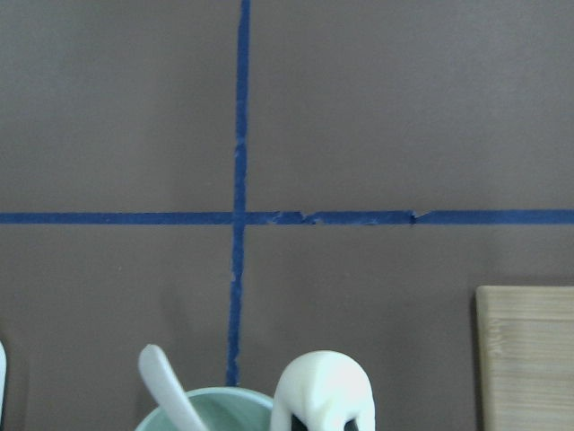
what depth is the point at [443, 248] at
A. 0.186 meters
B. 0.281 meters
B
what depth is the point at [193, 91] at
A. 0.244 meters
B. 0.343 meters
B
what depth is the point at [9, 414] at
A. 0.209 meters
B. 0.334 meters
B
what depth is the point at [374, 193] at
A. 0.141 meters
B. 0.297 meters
B
